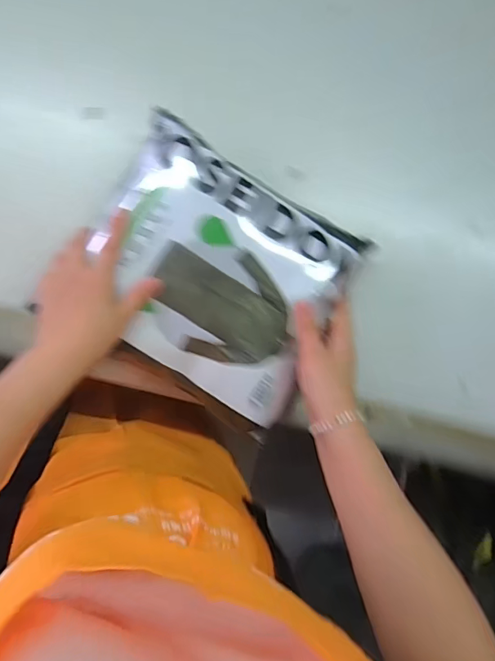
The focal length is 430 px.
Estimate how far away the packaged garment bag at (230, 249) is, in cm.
42.6
